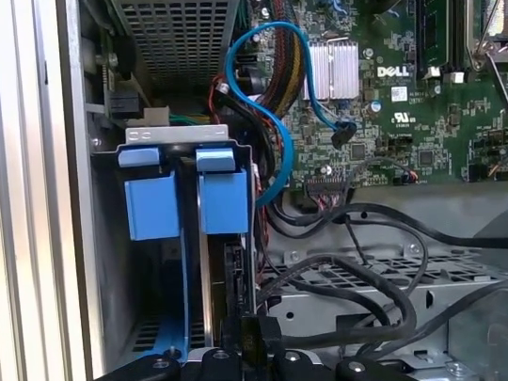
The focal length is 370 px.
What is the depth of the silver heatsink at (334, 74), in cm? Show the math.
Physical size: about 4.5 cm
Opposite edges: (334, 40), (334, 99)
Size in pixels = 99 - 40 = 59 px
Depth = focal length * physical size / size in pixels = 370 * 4.5 / 59 = 28.2 cm
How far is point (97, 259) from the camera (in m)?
0.155
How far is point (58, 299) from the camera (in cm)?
31.9
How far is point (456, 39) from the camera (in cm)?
27.8
